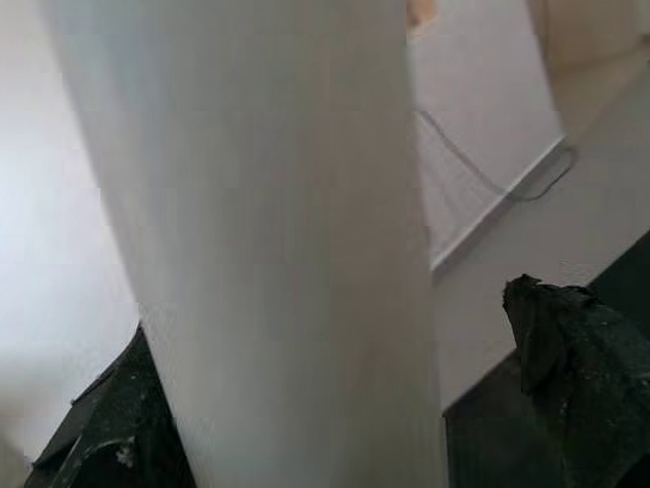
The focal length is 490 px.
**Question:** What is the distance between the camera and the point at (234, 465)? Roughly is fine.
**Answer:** ~6 cm

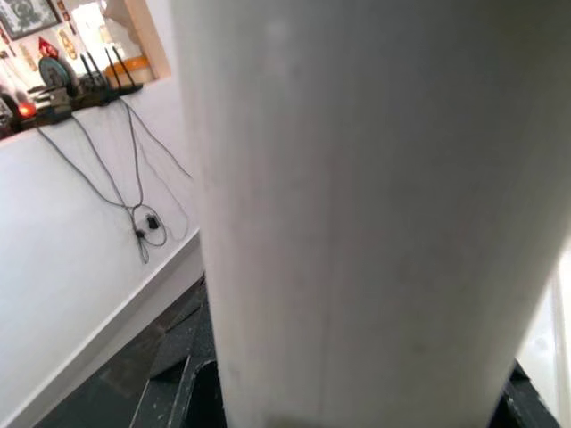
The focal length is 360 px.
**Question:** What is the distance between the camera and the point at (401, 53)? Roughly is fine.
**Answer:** ~4 cm

